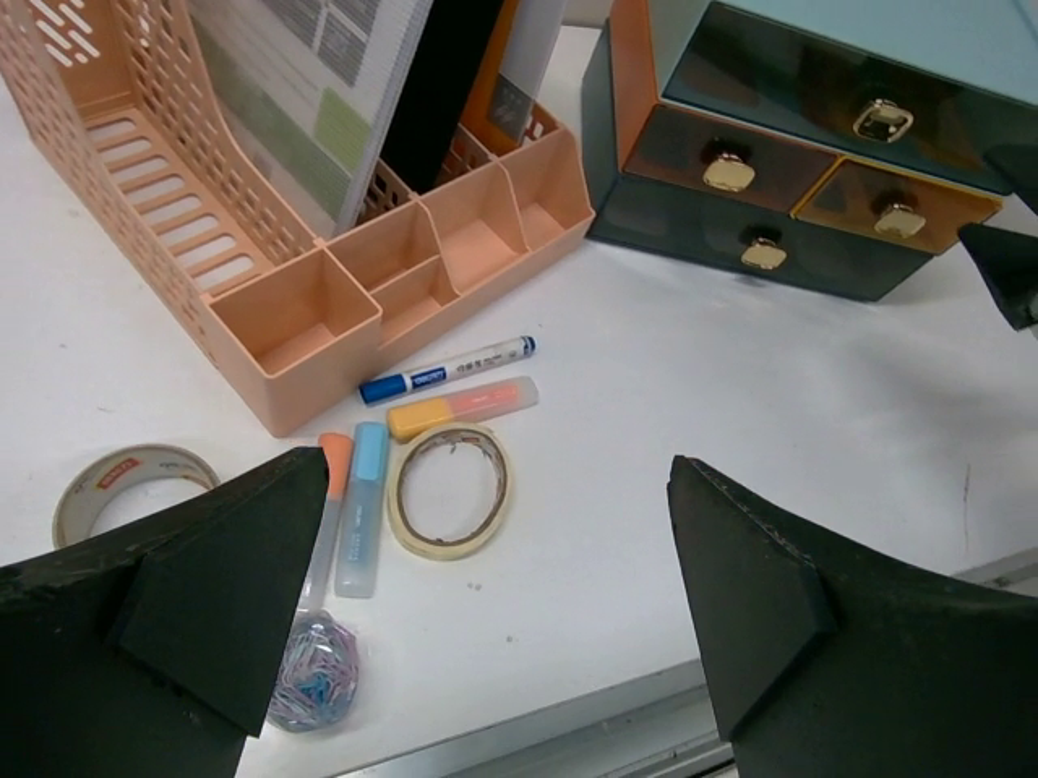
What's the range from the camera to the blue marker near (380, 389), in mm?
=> 457 millimeters.
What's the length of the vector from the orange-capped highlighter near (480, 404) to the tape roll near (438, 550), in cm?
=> 11.4 centimeters.
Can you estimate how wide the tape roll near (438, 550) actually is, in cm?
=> 8.4 centimeters.
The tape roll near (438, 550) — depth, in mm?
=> 414 millimeters.
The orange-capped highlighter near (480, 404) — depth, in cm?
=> 47.3 centimeters.
